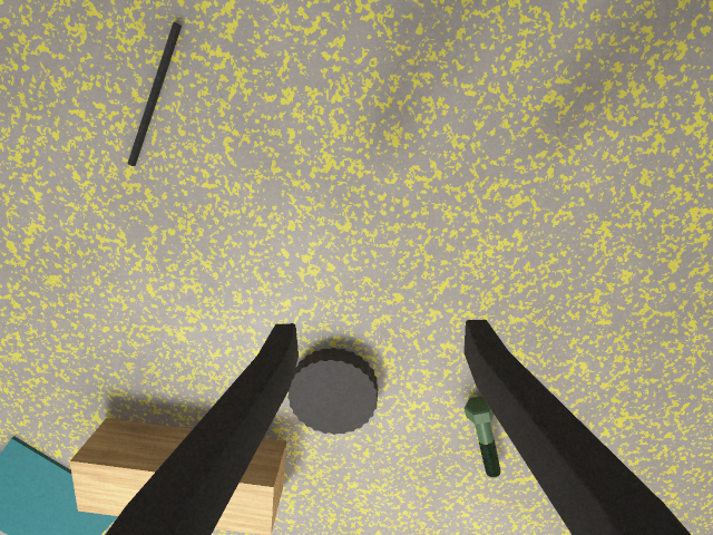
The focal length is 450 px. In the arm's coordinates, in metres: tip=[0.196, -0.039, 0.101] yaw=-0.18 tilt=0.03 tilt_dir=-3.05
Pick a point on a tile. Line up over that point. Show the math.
Tile: at (41, 496)
Spot straight below the gripper: (381, 261)
Offset right in the image ≈ -0.254 m
Offset up in the image ≈ -0.180 m
Image right, in the arm's axes = (cos(yaw), sin(yaw)) = (cos(-0.18), sin(-0.18)) = (0.984, -0.179)
Image up, in the arm's axes = (-sin(yaw), cos(yaw)) = (0.179, 0.984)
Move = offset right * image right + offset up * image up = -0.254 * (0.984, -0.179) + (-0.180) * (0.179, 0.984) = (-0.282, -0.132) m
Target = tip + move = (0.196, -0.039) + (-0.282, -0.132) = (-0.086, -0.171) m
Length of the move = sqrt((-0.282)^2 + (-0.132)^2) = 0.311 m
Lined up before the move (within 0.02 m)? 0.311 >= 0.02, so no
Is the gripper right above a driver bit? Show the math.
Driver bit: at (155, 93)
Spot straight below the gripper: (381, 261)
Offset right in the image ≈ -0.110 m
Offset up in the image ≈ 0.092 m
Image right, in the arm's axes = (cos(yaw), sin(yaw)) = (cos(-0.18), sin(-0.18)) = (0.984, -0.179)
Image up, in the arm's axes = (-sin(yaw), cos(yaw)) = (0.179, 0.984)
Move = offset right * image right + offset up * image up = -0.110 * (0.984, -0.179) + 0.092 * (0.179, 0.984) = (-0.092, 0.110) m
Target = tip + move = (0.196, -0.039) + (-0.092, 0.110) = (0.104, 0.071) m
Length of the move = sqrt((-0.092)^2 + 0.110^2) = 0.143 m
Lined up (within 0.02 m)? 0.143 >= 0.02, so no
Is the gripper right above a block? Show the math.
Block: at (145, 449)
Spot straight below the gripper: (381, 261)
Offset right in the image ≈ -0.151 m
Offset up in the image ≈ -0.116 m
Image right, in the arm's axes = (cos(yaw), sin(yaw)) = (cos(-0.18), sin(-0.18)) = (0.984, -0.179)
Image up, in the arm's axes = (-sin(yaw), cos(yaw)) = (0.179, 0.984)
Move = offset right * image right + offset up * image up = -0.151 * (0.984, -0.179) + (-0.116) * (0.179, 0.984) = (-0.169, -0.087) m
Target = tip + move = (0.196, -0.039) + (-0.169, -0.087) = (0.027, -0.126) m
Length of the move = sqrt((-0.169)^2 + (-0.087)^2) = 0.190 m
Lined up (within 0.02 m)? 0.190 >= 0.02, so no
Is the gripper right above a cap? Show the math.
Cap: at (333, 391)
Spot straight below the gripper: (381, 261)
Offset right in the image ≈ -0.029 m
Offset up in the image ≈ -0.079 m
Image right, in the arm's axes = (cos(yaw), sin(yaw)) = (cos(-0.18), sin(-0.18)) = (0.984, -0.179)
Image up, in the arm's axes = (-sin(yaw), cos(yaw)) = (0.179, 0.984)
Move = offset right * image right + offset up * image up = -0.029 * (0.984, -0.179) + (-0.079) * (0.179, 0.984) = (-0.043, -0.073) m
Target = tip + move = (0.196, -0.039) + (-0.043, -0.073) = (0.153, -0.112) m
Length of the move = sqrt((-0.043)^2 + (-0.073)^2) = 0.085 m
Lined up (within 0.02 m)? 0.085 >= 0.02, so no
